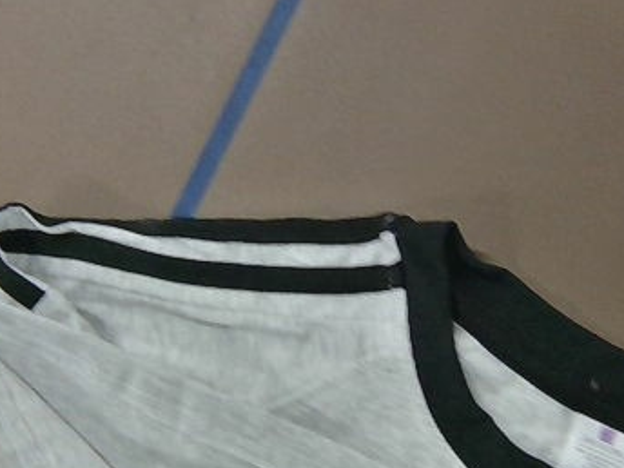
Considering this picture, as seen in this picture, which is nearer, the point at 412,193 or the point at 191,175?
the point at 412,193

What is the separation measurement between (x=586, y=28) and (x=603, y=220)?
7.5 centimetres

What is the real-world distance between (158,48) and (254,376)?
15.2 cm

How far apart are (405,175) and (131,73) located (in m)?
0.132

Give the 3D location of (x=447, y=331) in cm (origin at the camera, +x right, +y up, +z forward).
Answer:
(5.1, -3.6, 31.0)

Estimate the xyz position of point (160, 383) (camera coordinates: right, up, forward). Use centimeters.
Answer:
(-6.0, -6.0, 33.3)

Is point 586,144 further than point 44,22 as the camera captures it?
No

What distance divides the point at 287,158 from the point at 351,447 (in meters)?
0.121

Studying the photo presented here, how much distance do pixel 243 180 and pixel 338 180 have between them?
4.1 cm

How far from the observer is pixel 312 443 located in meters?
0.312

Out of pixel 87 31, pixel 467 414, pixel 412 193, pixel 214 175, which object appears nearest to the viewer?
pixel 467 414

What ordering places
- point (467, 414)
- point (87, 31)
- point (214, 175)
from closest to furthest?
1. point (467, 414)
2. point (214, 175)
3. point (87, 31)

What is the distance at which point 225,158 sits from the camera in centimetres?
35.9

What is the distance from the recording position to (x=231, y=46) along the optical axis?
14.40 inches

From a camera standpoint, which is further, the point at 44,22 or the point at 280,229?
the point at 44,22

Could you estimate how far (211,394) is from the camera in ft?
1.071

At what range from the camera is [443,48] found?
0.339 metres

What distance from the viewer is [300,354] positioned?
323mm

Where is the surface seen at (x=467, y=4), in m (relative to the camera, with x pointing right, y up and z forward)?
(0.062, 0.092, 0.339)

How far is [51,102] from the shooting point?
38.6 centimetres

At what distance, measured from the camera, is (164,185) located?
0.365 meters

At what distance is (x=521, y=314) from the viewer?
12.19 inches

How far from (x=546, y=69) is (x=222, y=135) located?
13.6 centimetres
